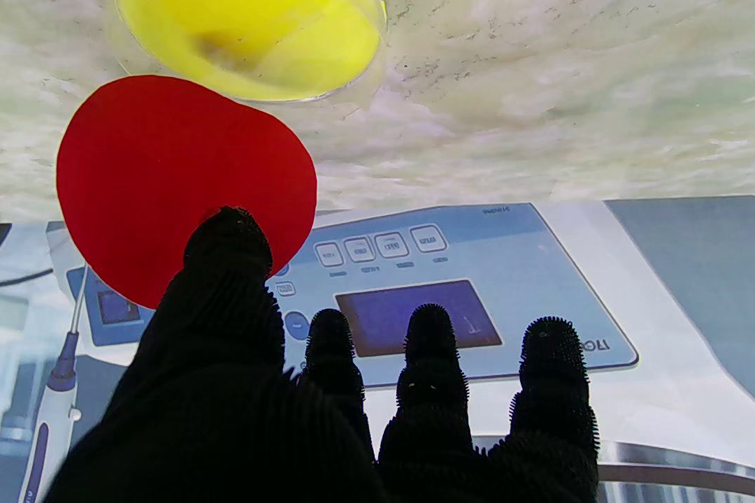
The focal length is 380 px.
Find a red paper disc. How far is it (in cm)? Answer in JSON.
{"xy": [170, 154], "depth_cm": 11.9}
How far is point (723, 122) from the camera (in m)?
0.190
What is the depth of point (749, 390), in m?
0.315
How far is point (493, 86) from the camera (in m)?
0.161
